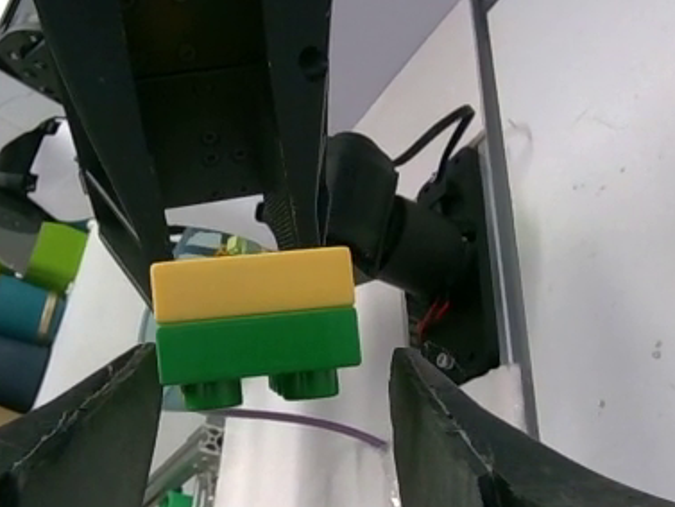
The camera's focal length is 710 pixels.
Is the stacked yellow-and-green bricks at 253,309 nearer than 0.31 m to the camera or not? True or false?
true

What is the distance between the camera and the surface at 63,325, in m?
2.359 m

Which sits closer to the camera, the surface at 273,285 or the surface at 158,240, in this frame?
the surface at 273,285

